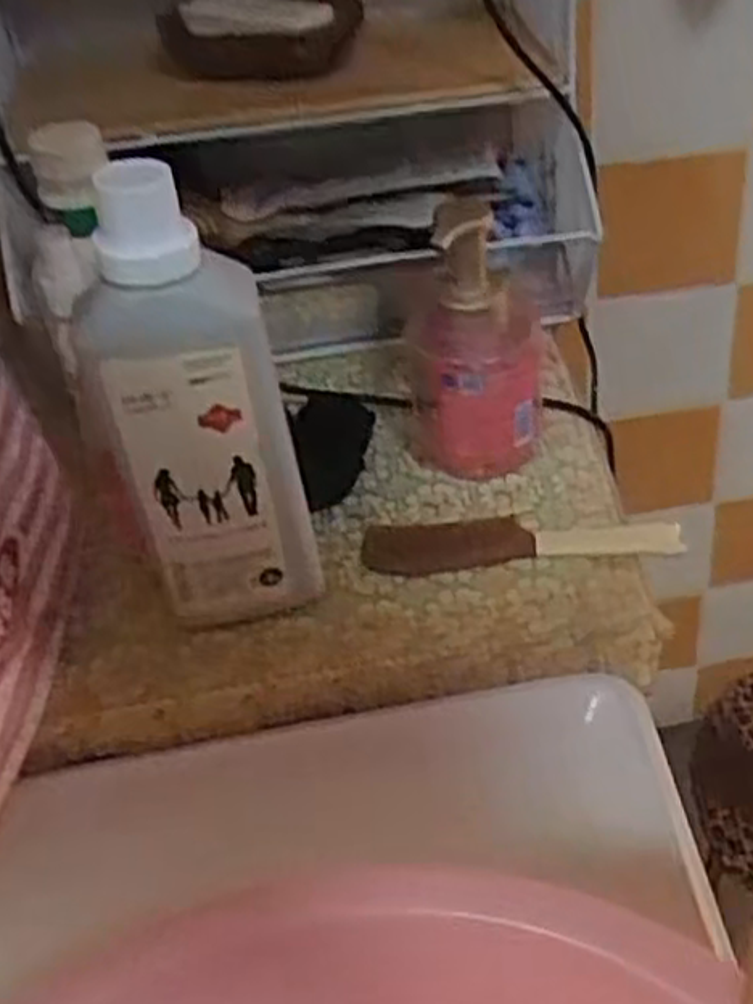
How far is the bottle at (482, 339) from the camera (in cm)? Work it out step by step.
Endpoints: (474, 199), (473, 479)
Physical span ≈ 17.7 cm
Apparent span = √((474 − 473)² + (479 − 199)²) = 280 px
Focal length ≈ 1130 px
Depth = focal length × physical span / apparent span = 1130 × 17.7 / 280 = 71.4 cm
